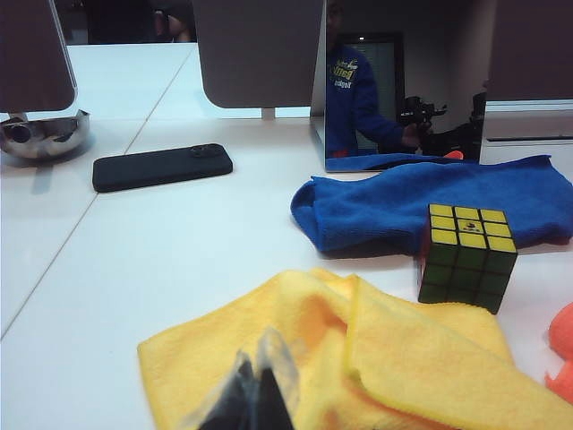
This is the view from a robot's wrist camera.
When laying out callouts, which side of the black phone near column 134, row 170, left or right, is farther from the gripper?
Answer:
left
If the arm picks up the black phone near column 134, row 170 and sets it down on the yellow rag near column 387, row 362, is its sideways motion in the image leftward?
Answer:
no
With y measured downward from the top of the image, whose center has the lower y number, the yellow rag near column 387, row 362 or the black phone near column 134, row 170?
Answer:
the black phone
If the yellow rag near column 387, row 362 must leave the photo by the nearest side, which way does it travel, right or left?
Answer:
right
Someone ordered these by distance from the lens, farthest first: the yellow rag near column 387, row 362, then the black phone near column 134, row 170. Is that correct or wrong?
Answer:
wrong
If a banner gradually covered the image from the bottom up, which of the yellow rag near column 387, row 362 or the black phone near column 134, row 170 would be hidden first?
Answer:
the yellow rag
